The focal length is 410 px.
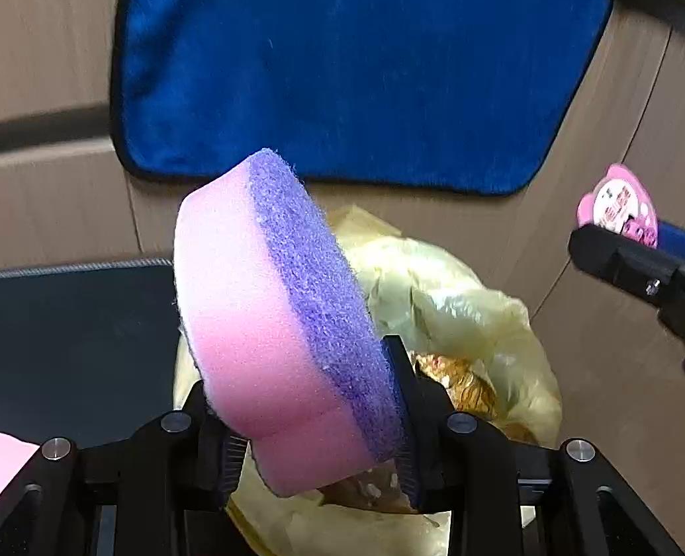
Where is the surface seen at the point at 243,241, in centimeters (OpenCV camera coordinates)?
(-2.1, -0.8, 8.4)

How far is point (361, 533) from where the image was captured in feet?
0.54

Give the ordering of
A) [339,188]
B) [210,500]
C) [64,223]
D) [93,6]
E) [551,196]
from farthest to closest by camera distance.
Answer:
[551,196] → [339,188] → [64,223] → [93,6] → [210,500]

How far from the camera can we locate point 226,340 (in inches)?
3.04

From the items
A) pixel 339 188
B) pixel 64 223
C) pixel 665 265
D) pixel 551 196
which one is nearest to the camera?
pixel 665 265

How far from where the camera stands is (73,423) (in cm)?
18.3

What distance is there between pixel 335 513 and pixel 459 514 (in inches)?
5.17

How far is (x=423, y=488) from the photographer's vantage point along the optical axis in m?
0.07

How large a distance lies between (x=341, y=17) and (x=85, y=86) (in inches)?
6.12

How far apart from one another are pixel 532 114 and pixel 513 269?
0.22 metres

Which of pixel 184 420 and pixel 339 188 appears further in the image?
pixel 339 188

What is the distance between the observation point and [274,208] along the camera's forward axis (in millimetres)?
93

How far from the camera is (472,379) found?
0.27 meters

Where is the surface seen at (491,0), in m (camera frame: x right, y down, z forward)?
(0.106, -0.185, 0.216)

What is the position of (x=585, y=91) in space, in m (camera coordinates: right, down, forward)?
(0.235, -0.169, 0.306)

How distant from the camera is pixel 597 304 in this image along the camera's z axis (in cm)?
36.7

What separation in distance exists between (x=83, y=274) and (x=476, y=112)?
1.044ft

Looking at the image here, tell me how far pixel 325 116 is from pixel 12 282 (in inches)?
10.22

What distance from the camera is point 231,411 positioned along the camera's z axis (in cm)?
7.7

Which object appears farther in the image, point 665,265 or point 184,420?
point 665,265

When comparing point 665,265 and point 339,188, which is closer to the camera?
point 665,265

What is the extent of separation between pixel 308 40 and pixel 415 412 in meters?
0.21

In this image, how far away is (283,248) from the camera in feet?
0.28
